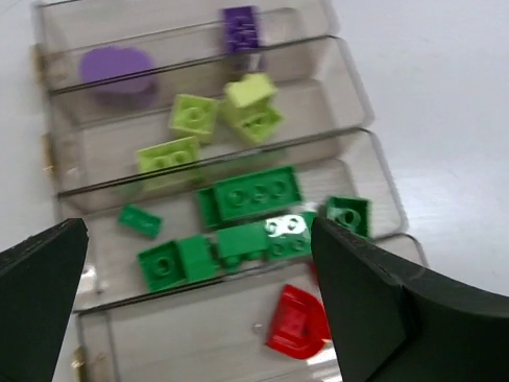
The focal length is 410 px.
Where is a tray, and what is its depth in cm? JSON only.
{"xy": [182, 358], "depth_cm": 30.1}
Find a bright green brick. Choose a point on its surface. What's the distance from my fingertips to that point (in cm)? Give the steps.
Where the fingertips would meet: at (195, 226), depth ≈ 14.9 cm
Bright green brick: at (193, 113), depth ≈ 33.6 cm
Forward = object depth - fingertip depth = 33.6 - 14.9 = 18.7 cm
Right of the fingertips ≈ -0.9 cm
Down from the fingertips ≈ -7.3 cm
Straight-line distance = √(forward² + right² + down²) = √(18.7² + (-0.9)² + (-7.3)²) = 20.1 cm
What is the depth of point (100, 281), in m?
0.315
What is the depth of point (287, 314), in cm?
28.8
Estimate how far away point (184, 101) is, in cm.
33.4
